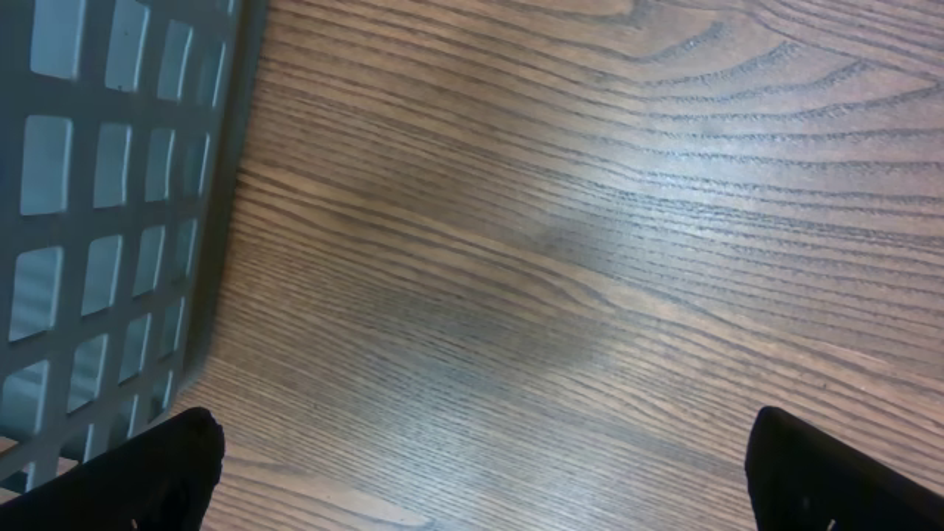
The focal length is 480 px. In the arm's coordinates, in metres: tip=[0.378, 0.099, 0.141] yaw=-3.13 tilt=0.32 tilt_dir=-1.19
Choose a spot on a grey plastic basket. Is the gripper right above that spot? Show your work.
Grey plastic basket: at (102, 221)
Spot straight below the gripper: (509, 289)
Error right in the image ≈ -0.122 m
Error up in the image ≈ 0.038 m
Image right, in the arm's axes = (cos(yaw), sin(yaw)) = (cos(-3.13), sin(-3.13)) = (-1.000, -0.012)
Image up, in the arm's axes = (-sin(yaw), cos(yaw)) = (0.012, -1.000)
Move = error right * image right + error up * image up = -0.122 * (-1.000, -0.012) + 0.038 * (0.012, -1.000) = (0.122, -0.037) m
Goal = tip + move = (0.378, 0.099) + (0.122, -0.037) = (0.500, 0.062) m
Distance to move = sqrt(0.122^2 + (-0.037)^2) = 0.127 m
Lined up (within 0.02 m)? 0.127 >= 0.02, so no
